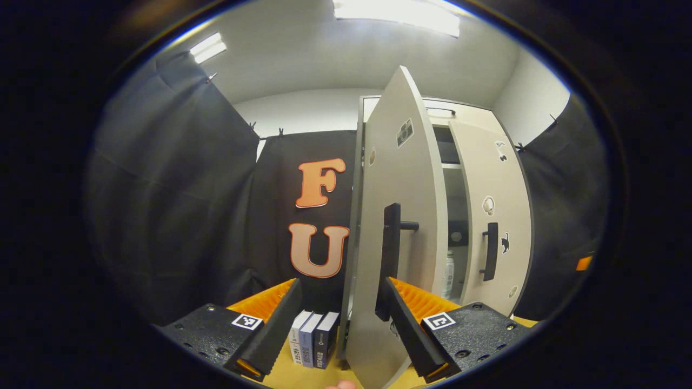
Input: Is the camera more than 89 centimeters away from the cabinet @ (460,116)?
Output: No
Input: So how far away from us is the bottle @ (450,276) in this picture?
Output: Approx. 38.5 centimeters
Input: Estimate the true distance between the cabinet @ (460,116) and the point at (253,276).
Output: Approx. 122.7 centimeters
